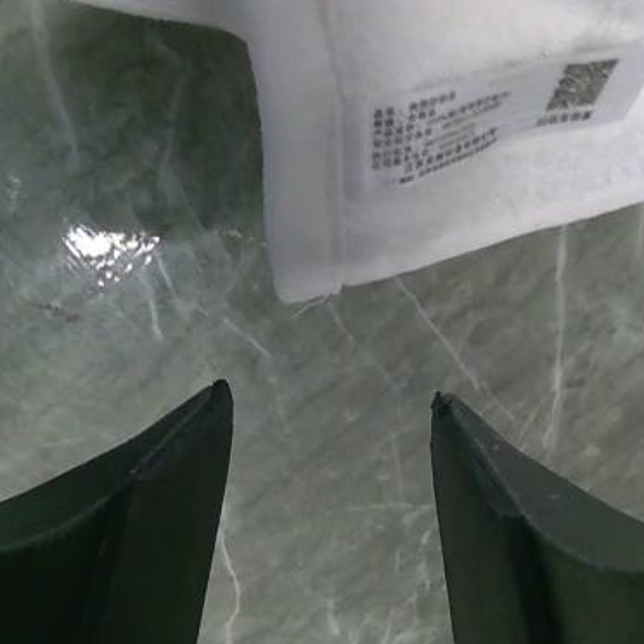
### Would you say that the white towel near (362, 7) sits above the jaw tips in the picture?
yes

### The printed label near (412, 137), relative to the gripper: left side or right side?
right

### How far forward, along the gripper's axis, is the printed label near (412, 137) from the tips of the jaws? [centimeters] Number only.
4.9

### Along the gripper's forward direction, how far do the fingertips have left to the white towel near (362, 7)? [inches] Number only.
2.0

